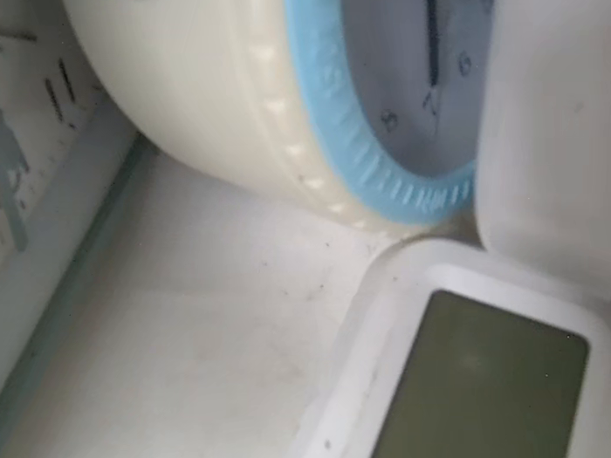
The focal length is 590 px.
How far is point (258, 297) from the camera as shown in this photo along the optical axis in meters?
0.131

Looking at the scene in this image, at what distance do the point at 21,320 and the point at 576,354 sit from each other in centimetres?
10.1

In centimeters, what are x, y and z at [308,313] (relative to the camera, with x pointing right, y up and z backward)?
(0.1, -1.8, -12.8)

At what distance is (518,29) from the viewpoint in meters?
0.068

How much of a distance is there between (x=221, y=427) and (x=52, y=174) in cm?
5.6

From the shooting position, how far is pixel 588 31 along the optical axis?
64 millimetres

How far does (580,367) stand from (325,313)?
0.056m

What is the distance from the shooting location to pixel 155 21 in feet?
0.275

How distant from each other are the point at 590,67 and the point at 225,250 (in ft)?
0.292

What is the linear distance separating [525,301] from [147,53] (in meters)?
0.066

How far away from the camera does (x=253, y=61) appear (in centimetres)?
7.7

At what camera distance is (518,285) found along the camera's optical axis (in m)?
0.095

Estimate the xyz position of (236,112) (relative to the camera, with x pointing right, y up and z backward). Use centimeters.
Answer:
(-0.8, 1.4, -8.3)

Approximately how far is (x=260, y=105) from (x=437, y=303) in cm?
4.1

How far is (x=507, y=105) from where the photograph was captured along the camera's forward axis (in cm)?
7.2

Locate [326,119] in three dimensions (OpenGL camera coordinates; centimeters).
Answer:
(0.3, 1.3, -8.0)

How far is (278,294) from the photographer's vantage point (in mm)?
131

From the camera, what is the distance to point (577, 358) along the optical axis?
3.49 inches
